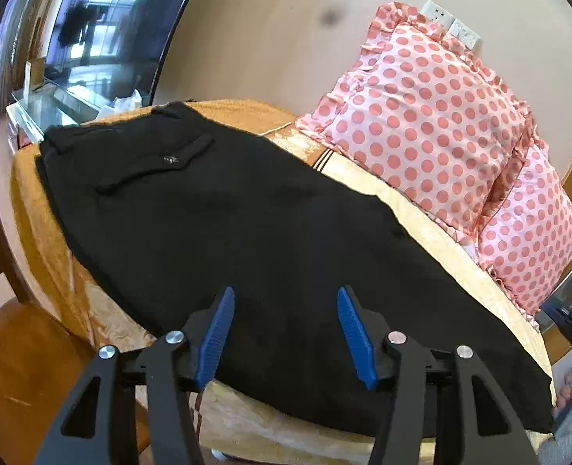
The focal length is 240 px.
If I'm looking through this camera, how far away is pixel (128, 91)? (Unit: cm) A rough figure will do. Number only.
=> 51
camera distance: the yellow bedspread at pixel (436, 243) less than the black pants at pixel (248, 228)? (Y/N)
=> N
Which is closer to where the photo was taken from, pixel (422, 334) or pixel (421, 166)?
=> pixel (422, 334)
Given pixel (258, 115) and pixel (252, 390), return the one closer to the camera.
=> pixel (252, 390)
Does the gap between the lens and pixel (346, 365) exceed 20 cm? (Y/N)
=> N
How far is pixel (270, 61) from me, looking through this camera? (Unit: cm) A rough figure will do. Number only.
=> 54
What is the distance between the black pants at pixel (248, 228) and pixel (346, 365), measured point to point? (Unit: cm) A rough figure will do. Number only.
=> 10
